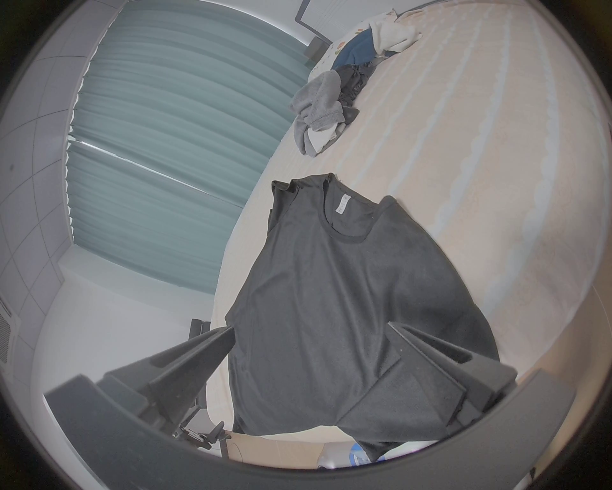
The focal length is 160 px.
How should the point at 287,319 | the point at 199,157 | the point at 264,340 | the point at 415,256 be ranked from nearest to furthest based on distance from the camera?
the point at 415,256, the point at 287,319, the point at 264,340, the point at 199,157

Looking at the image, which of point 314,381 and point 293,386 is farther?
point 293,386

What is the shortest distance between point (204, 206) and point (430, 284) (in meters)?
1.941

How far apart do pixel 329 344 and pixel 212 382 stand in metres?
0.784

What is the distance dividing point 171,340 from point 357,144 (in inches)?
105.88

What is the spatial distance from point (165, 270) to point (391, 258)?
104.94 inches

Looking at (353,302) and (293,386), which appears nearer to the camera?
(353,302)

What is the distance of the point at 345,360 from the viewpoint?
155 mm

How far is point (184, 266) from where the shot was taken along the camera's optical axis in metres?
1.919

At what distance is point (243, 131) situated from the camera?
1262mm

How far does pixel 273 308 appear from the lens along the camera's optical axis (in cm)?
32.4

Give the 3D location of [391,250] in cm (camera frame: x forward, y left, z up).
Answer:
(15.9, -8.9, -0.6)

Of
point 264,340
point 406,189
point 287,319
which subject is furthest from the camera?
point 264,340

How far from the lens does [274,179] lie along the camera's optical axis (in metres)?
0.735

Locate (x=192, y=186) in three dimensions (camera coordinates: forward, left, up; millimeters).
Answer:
(1408, 1137, 586)

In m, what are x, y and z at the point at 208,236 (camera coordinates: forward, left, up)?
(1.811, 1.163, 0.100)

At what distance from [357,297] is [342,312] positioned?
0.027m

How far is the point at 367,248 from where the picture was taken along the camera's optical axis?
7.36 inches

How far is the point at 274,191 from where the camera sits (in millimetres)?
440

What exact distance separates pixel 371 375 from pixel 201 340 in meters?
0.145

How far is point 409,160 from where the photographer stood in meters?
0.175

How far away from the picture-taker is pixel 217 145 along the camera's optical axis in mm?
1267
